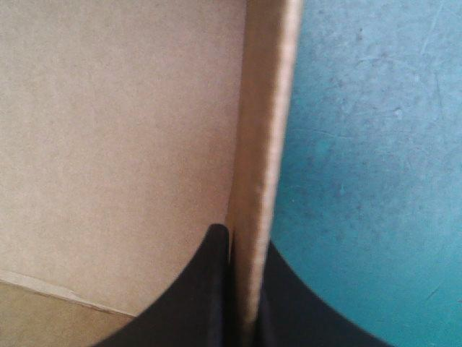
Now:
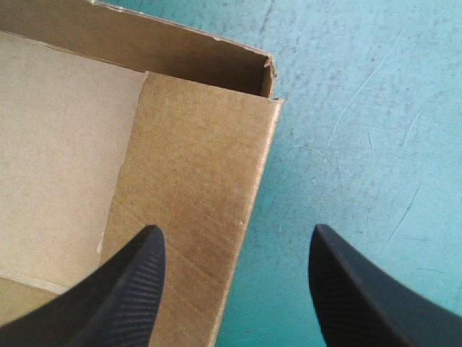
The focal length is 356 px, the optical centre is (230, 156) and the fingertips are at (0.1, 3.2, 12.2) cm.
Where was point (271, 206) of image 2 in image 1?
[328, 156]
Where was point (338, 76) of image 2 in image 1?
out of view
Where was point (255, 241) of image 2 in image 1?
[305, 209]
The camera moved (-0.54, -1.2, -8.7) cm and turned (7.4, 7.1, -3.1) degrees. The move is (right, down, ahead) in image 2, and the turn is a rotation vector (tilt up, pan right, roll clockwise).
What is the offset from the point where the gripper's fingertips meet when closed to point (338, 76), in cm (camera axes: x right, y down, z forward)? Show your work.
Same point in image 1: out of view, so can't triangulate
Estimated depth ≈ 25.3 cm
Right of the camera = (x − centre x) × depth / focal length = (338 − 230) × 25.3 / 356 = 7.7 cm
Down from the camera = (y − centre y) × depth / focal length = (76 − 156) × 25.3 / 356 = -5.7 cm
From the fingertips = (right, down, depth) − fingertips = (7.7, -5.7, 25.3) − (0.1, 3.2, 12.2) = (7.6, -8.9, 13.1) cm
Between the fingers? no
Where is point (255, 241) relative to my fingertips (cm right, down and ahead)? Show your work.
Same point in image 1: (305, 209)
Lens distortion: small
With the camera's turn undone = (305, 209) rotated by (-7.4, -7.1, 3.1) degrees = (257, 259)
Disparity in y = 259 − 241 = 18 px
Pixels from centre = 259 − 156 = 103 px
Depth = (focal length × move down − pixels from centre × move ahead) / disparity = (356 × (-1.2) − 103 × (-8.7)) / 18 = (-427.2 − (-896.1)) / 18 = 468.9 / 18 = 26.0 cm
Right of the camera = (x − centre x) × depth / focal length = (255 − 230) × 26.0 / 356 = 1.8 cm
Down from the camera = (y − centre y) × depth / focal length = (241 − 156) × 26.0 / 356 = 6.2 cm
From the fingertips = (right, down, depth) − fingertips = (1.8, 6.2, 26.0) − (0.1, 3.2, 12.2) = (1.7, 3.0, 13.8) cm
Between the fingers? no
